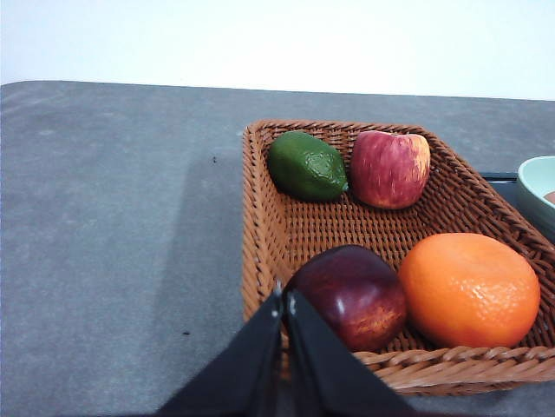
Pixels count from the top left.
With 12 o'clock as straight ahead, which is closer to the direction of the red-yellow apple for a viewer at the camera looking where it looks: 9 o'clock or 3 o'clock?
3 o'clock

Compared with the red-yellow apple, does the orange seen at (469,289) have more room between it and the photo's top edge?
yes

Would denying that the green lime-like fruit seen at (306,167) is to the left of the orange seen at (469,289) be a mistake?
yes

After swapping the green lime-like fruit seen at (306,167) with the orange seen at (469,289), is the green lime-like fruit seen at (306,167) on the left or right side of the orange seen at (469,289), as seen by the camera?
right

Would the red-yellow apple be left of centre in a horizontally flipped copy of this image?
yes

